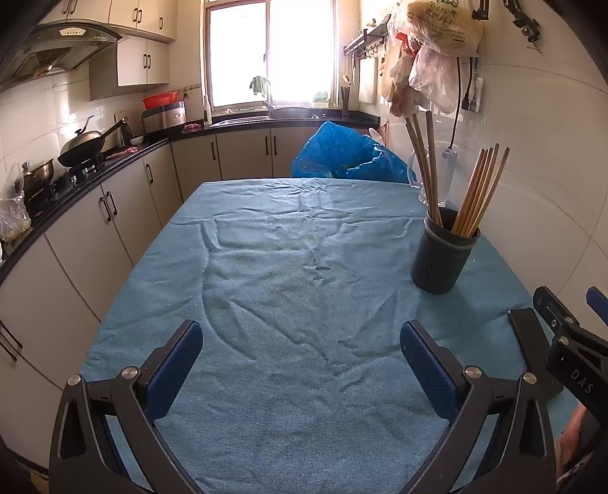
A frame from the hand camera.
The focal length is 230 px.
farther from camera: the point at (220, 319) than the point at (294, 170)? -> No.
dist the point at (294, 170) to the point at (198, 403) in centimetres? Round it. -> 74 centimeters.
Identify whichever of the point at (119, 205) and the point at (198, 403) lies farther from the camera. -> The point at (119, 205).
Camera-to-point at (369, 300) range in centimetres? Round it. -> 29 centimeters.
Say the depth of the point at (389, 349). Give it in centimetres. Round it. -> 23 centimeters.
camera to the point at (346, 146) distance pls
Give it in centimetres. Round it. -> 82 centimeters.
How far do you reckon the point at (369, 300) is from the point at (119, 205) in centimetres? Round it. -> 121 centimeters.
